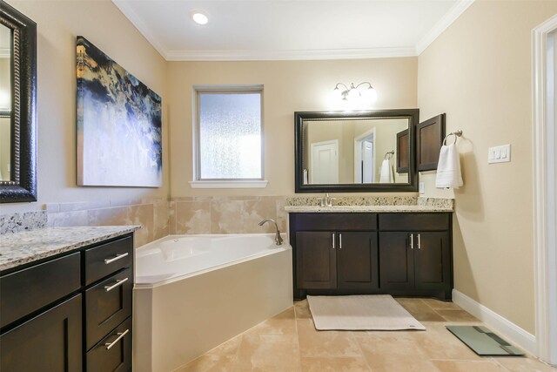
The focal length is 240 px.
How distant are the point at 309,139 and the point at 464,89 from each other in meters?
1.43

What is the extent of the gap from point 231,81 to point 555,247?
9.66 ft

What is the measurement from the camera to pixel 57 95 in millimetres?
1349

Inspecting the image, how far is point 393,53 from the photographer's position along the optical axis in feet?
8.65

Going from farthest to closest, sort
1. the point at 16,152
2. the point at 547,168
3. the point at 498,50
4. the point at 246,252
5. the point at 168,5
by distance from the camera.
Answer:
the point at 246,252
the point at 168,5
the point at 498,50
the point at 547,168
the point at 16,152

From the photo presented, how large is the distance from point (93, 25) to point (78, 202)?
3.96ft

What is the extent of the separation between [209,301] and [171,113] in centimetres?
207

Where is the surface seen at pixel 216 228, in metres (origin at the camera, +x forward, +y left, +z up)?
(2.68, 0.70, -0.48)

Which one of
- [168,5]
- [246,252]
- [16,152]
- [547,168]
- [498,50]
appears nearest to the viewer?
[16,152]

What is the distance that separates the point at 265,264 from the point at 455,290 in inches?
68.4

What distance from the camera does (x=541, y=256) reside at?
4.56ft

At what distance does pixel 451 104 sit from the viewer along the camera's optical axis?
2.15m

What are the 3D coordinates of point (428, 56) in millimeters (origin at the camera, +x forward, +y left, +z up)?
(2469, -1561, 1349)

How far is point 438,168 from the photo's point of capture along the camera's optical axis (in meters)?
2.09

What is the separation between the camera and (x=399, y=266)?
7.20 feet

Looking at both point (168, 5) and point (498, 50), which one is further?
point (168, 5)

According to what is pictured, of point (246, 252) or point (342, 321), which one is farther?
point (246, 252)

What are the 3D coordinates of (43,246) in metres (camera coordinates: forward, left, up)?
(0.85, 0.84, -0.22)

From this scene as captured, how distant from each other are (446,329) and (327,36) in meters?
2.73

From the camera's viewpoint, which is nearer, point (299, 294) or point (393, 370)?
point (393, 370)

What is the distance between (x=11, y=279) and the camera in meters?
0.69

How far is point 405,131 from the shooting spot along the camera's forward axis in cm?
267

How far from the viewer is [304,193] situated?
270cm
